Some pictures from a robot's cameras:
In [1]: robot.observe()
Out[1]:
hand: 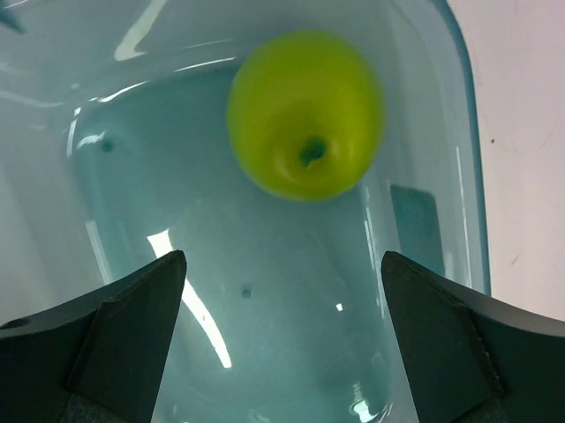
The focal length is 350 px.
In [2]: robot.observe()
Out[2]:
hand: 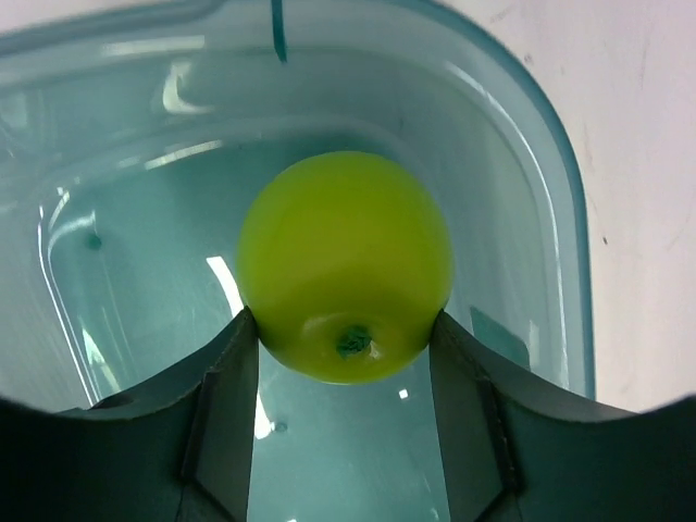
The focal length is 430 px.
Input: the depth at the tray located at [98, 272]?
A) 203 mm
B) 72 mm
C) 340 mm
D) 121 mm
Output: A)
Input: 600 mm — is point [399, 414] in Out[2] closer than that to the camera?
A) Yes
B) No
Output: A)
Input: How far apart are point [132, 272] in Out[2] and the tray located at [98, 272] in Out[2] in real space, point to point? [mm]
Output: 17 mm
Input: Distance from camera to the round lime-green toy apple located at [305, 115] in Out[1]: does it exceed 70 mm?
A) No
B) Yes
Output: B)
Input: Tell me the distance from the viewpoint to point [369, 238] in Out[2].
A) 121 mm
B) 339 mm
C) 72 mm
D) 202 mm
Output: A)
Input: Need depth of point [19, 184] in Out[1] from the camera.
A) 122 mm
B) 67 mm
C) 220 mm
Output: C)
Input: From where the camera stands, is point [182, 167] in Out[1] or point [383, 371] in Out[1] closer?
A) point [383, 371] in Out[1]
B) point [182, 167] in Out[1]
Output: B)
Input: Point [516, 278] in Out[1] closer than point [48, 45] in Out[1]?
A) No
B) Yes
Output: A)
